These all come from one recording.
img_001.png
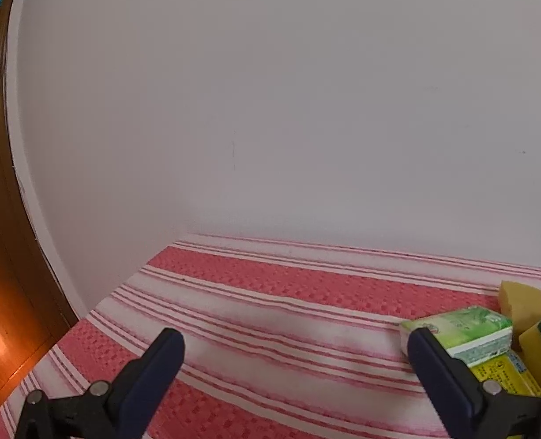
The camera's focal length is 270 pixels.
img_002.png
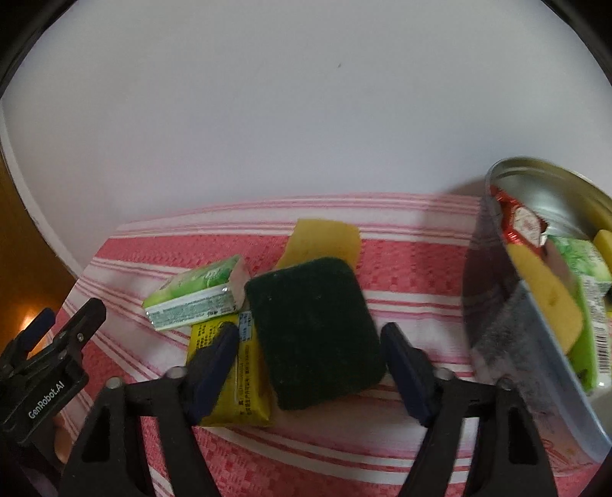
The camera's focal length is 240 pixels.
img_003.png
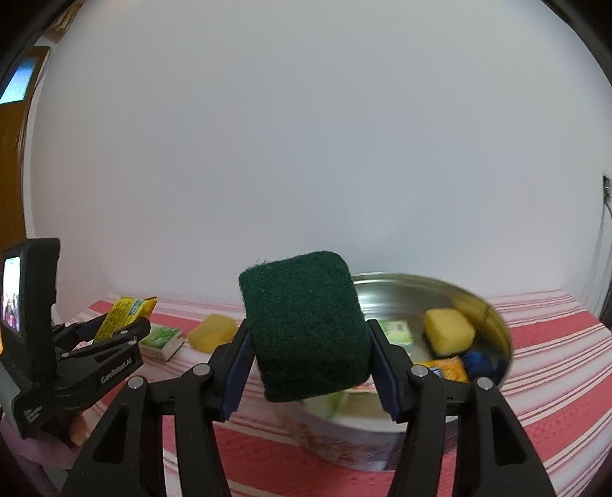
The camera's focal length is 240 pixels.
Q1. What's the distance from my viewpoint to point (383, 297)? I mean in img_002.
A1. 15.5 cm

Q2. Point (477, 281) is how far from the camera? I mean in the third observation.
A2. 34.8 cm

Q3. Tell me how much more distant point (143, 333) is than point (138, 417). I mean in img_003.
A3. 11.7 cm

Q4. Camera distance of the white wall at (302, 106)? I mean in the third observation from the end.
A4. 30.4 cm

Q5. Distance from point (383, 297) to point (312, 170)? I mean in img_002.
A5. 16.2 cm

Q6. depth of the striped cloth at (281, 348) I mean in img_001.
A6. 21.0 cm

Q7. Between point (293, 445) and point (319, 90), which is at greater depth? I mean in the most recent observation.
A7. Point (319, 90)

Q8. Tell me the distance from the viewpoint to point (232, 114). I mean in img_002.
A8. 20.9 cm

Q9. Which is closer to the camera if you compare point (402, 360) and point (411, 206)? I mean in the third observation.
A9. Point (402, 360)

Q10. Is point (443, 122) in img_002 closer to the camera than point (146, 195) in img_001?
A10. Yes

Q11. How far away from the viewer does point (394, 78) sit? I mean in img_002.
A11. 14.9 cm

